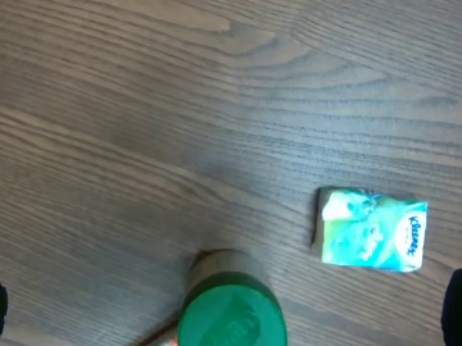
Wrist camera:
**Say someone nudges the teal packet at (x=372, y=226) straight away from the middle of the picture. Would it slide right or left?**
right

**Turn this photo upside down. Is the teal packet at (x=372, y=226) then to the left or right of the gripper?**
left

